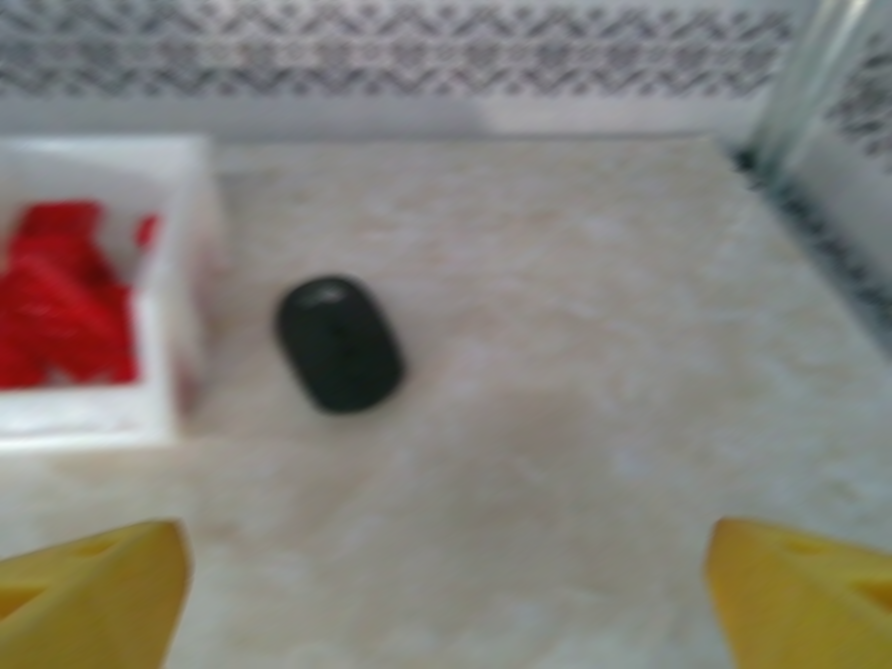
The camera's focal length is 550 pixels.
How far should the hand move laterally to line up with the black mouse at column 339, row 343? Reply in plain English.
About 5.6 cm left, I think.

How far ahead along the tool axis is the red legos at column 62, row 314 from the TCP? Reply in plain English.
Approx. 18.3 cm.

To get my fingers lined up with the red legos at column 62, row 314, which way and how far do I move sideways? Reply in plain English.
From here, 19.2 cm left.

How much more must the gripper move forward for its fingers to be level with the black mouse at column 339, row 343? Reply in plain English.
Something like 19.2 cm.

